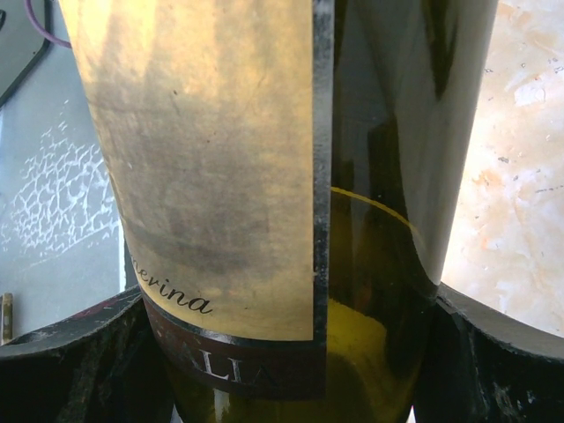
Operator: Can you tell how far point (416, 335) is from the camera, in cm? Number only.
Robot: 8.6
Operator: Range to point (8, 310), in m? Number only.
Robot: 0.527
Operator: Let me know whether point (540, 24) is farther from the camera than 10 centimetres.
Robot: yes
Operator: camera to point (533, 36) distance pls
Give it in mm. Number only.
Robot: 218
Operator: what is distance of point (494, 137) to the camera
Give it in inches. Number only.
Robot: 8.7
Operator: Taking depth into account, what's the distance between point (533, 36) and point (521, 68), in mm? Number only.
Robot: 21
